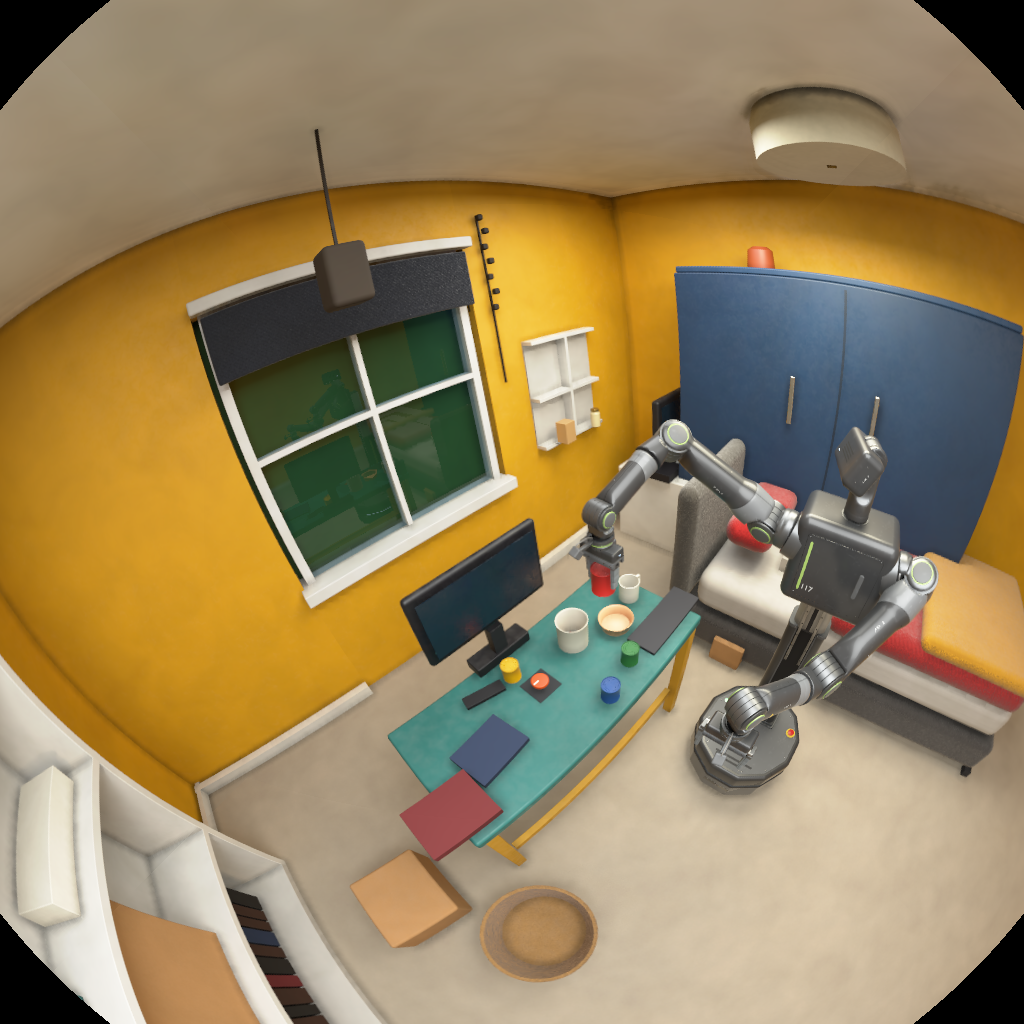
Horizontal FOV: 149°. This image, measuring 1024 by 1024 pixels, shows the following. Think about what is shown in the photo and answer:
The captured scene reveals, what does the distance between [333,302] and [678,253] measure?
2.474 meters

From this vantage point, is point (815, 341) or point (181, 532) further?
point (815, 341)

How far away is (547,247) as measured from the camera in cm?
211.5

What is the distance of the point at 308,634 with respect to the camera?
1.875 m

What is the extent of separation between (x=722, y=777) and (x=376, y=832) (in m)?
1.661

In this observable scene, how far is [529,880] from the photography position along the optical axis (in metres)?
1.174

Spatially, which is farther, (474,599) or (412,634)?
(412,634)

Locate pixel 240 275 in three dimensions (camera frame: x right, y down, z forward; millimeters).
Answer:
(-1125, -980, 1141)

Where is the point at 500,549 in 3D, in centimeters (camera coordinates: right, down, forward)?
(-3.8, 12.3, 127.7)

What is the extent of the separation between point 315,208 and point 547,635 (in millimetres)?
2128

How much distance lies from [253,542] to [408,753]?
3.839ft

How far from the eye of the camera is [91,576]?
0.995 metres

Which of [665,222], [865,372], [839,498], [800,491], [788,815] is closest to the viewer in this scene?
[839,498]

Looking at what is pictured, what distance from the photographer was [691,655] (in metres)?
2.070

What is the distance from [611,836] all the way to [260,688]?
77.34 inches

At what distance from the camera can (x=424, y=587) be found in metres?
1.127

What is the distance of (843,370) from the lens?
141.4 centimetres

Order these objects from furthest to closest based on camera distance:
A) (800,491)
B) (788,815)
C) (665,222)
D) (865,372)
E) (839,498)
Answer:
(665,222), (800,491), (865,372), (788,815), (839,498)

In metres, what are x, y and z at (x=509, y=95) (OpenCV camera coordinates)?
(-0.008, -1.330, 0.742)

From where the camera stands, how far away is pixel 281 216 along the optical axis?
114.0cm

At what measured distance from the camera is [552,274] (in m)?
2.217

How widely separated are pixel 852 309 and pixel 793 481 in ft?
3.533

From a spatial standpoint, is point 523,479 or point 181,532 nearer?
point 181,532
